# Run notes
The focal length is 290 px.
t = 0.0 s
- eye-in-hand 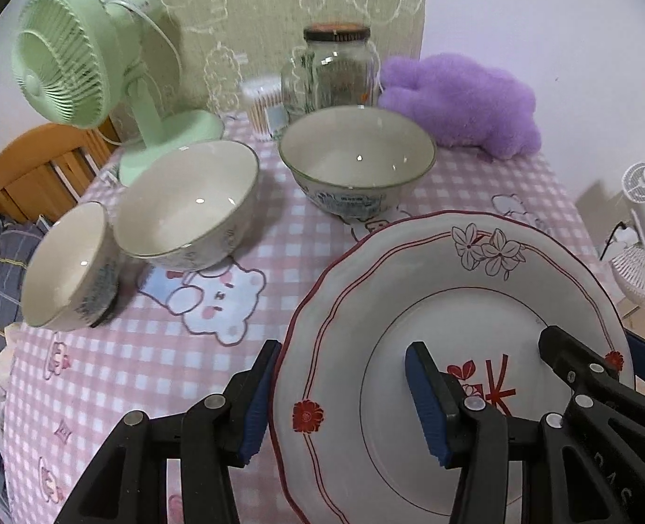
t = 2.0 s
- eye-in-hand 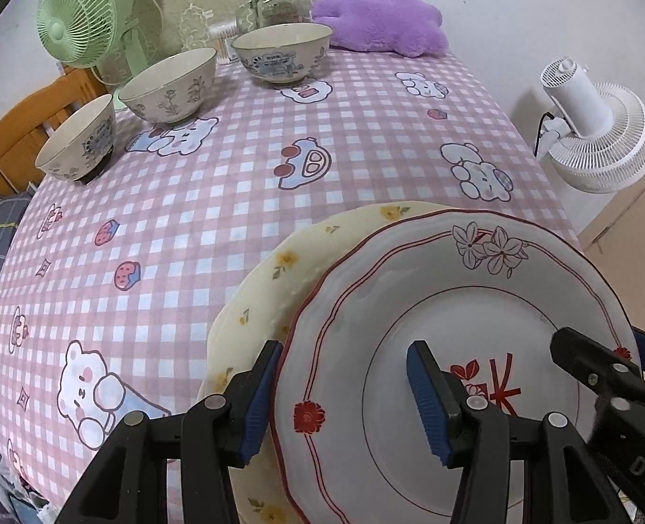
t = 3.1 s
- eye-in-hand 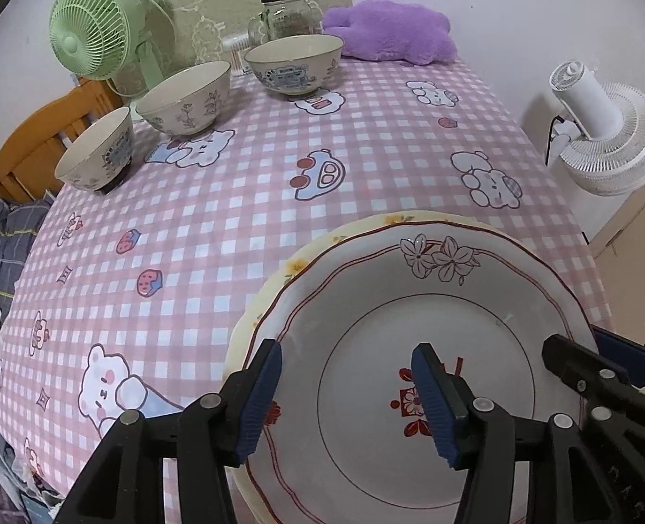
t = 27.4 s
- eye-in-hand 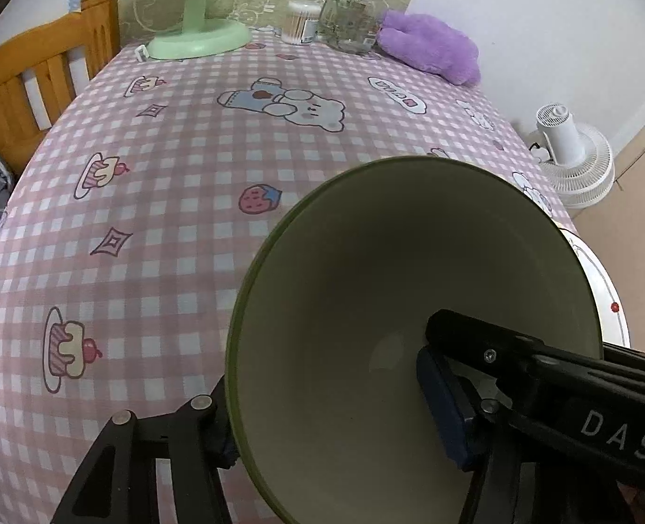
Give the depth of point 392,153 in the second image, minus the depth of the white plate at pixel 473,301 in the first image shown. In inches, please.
4.3 inches
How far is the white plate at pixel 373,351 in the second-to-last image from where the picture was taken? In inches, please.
about 5.3 inches
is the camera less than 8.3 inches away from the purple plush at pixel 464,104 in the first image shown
no
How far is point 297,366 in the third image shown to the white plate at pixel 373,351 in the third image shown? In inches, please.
about 1.5 inches
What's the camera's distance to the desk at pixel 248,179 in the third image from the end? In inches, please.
about 9.1 inches
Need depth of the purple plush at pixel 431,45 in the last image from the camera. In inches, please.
about 14.9 inches
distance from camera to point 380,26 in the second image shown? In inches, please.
about 13.0 inches
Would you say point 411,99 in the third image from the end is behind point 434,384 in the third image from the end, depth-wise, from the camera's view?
yes
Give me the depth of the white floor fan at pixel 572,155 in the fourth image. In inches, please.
about 18.8 inches
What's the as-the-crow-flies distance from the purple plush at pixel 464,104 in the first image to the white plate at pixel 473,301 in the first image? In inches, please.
about 10.4 inches
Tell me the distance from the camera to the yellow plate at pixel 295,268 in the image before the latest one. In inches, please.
about 5.7 inches
